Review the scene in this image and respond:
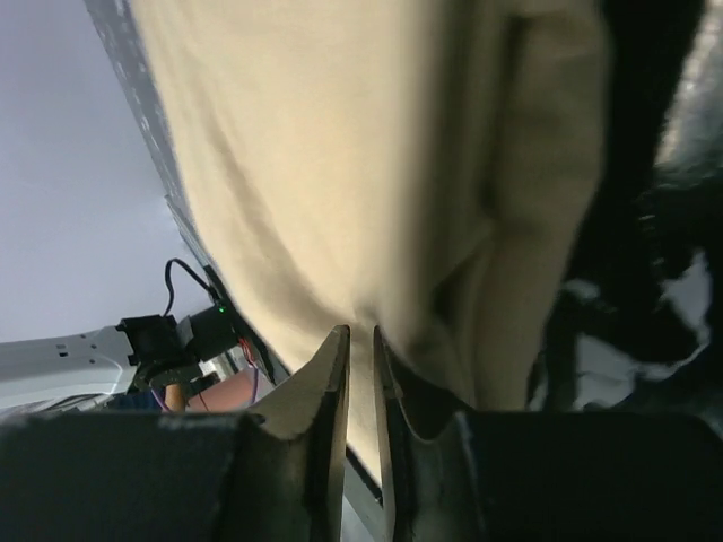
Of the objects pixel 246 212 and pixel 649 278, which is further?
pixel 246 212

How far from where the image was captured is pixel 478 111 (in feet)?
0.264

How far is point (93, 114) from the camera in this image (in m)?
0.629

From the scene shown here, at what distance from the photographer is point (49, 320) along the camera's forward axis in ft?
2.515

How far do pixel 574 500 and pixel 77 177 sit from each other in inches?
31.36

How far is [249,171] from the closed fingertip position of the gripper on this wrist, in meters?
0.073

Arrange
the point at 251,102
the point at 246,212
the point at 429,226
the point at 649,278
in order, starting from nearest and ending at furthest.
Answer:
the point at 649,278, the point at 429,226, the point at 251,102, the point at 246,212

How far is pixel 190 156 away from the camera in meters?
0.205

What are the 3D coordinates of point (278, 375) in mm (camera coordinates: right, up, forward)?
(-102, -116, 514)

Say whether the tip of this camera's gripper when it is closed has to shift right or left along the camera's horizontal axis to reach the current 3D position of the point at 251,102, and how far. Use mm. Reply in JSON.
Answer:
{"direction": "left", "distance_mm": 36}

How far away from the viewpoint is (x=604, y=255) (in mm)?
80

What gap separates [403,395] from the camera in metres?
0.087

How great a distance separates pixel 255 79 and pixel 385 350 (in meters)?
0.091

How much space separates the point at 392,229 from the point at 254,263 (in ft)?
0.313

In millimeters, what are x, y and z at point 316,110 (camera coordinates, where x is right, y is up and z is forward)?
(-13, 44, 117)

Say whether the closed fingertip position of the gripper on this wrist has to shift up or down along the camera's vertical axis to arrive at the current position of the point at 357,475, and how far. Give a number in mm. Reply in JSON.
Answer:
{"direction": "down", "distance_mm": 153}

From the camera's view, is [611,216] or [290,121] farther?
[290,121]

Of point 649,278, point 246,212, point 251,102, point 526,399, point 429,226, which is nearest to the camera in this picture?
point 649,278

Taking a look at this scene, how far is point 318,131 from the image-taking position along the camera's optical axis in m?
0.120

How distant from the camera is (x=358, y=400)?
0.485 feet

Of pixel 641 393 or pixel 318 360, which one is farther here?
pixel 318 360

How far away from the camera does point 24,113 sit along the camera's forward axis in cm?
58.7

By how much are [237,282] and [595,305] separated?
15.3cm

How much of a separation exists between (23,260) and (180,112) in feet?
2.216

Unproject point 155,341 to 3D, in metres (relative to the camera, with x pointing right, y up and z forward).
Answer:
(-0.248, -0.077, 0.518)

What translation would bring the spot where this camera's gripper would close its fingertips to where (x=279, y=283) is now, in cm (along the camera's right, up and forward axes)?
(-3.2, 1.6, 2.5)

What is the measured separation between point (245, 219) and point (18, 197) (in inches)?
25.85
